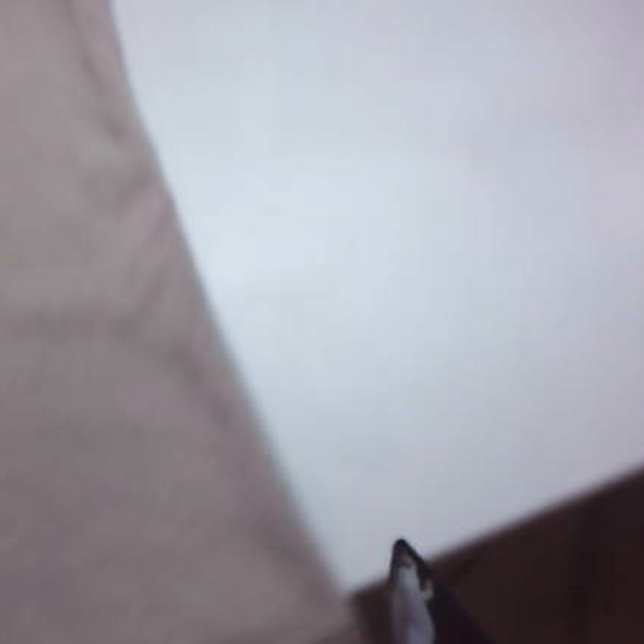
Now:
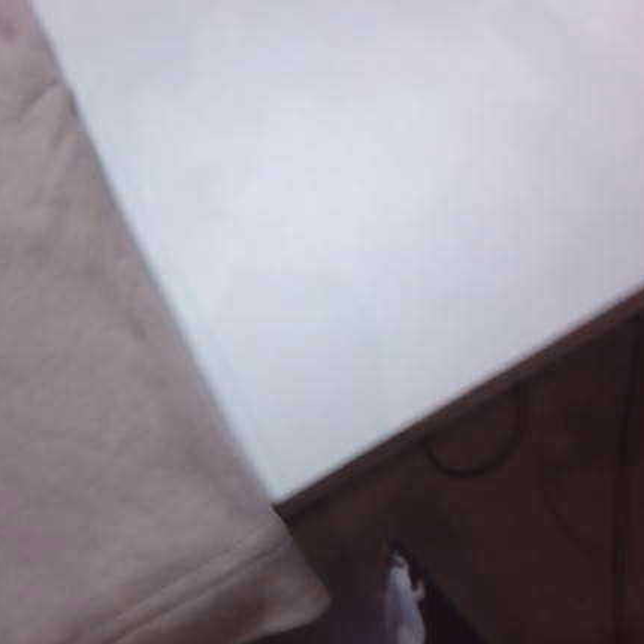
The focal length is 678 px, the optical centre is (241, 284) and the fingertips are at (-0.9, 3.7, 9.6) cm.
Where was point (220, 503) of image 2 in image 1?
[290, 587]
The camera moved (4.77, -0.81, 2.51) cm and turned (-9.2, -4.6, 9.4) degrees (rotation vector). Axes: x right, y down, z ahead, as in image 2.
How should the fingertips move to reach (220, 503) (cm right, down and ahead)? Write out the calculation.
Same point in image 1: (290, 587)
Lens distortion: small
Without the rotation = (290, 587) rotated by (9.2, 4.6, -9.4) degrees = (379, 452)
Parallax in x = 379 - 220 = 159 px
Pixels from centre = 379 - 241 = 138 px
Depth = (focal length × move right - pixels from centre × move ahead) / parallax = (678 × 4.77 - 138 × 2.51) / 159 = (3234.06 - 346.38) / 159 = 2887.68 / 159 = 18.2 cm
Right of the camera = (x - centre x) × depth / focal length = (220 - 241) × 18.2 / 678 = -0.6 cm
Down from the camera = (y - centre y) × depth / focal length = (503 - 284) × 18.2 / 678 = 5.9 cm
From the fingertips = (right, down, depth) - fingertips = (-0.6, 5.9, 18.2) - (-0.9, 3.7, 9.6) = (0.3, 2.2, 8.6) cm
Between the fingers? no
